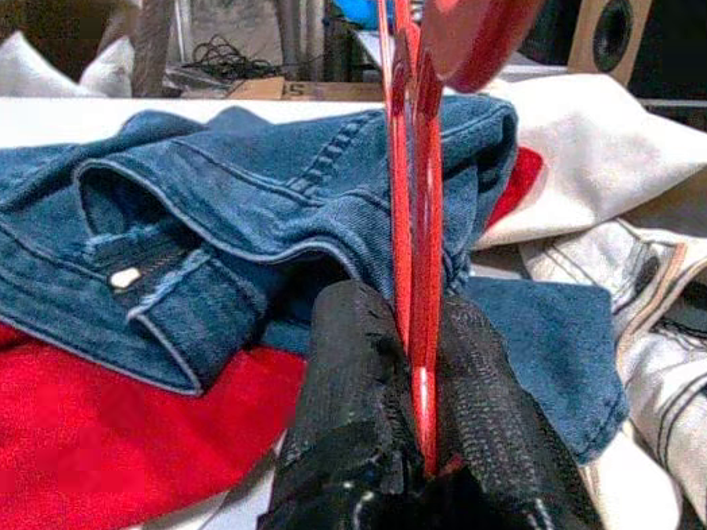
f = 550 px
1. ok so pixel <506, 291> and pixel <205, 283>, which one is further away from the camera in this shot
pixel <506, 291>
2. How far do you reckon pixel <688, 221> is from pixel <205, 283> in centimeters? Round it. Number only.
23
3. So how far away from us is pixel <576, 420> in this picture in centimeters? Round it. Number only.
18
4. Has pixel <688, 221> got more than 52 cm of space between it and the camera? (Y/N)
N
